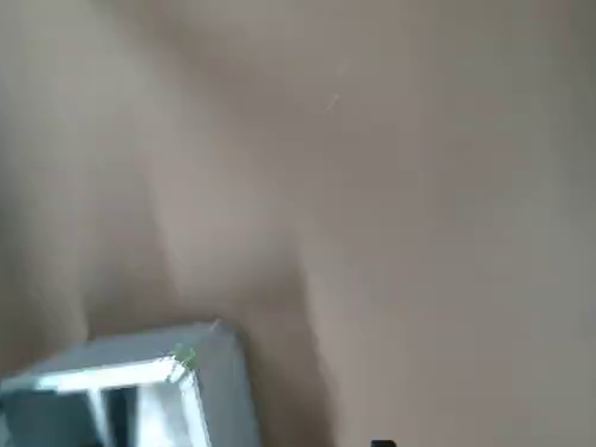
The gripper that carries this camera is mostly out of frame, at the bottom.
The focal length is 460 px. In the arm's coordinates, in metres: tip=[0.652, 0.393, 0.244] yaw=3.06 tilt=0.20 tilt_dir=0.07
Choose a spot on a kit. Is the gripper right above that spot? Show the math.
Kit: pixel (220, 389)
Going straight down, the gripper lands at: (314, 309)
Error right in the picture ≈ -0.060 m
Error up in the picture ≈ -0.046 m
Picture right, in the arm's axes = (cos(yaw), sin(yaw)) = (cos(3.06), sin(3.06)) = (-0.997, 0.082)
Picture up, in the arm's axes = (-sin(yaw), cos(yaw)) = (-0.082, -0.997)
Move = error right · picture right + error up · picture up = -0.060 · (-0.997, 0.082) + (-0.046) · (-0.082, -0.997) = (0.064, 0.041) m
Target = tip + move = (0.652, 0.393) + (0.064, 0.041) = (0.716, 0.434) m
Length of the move = √(0.064² + 0.041²) = 0.076 m
Lined up (within 0.02 m)? 0.076 ≥ 0.02, so no
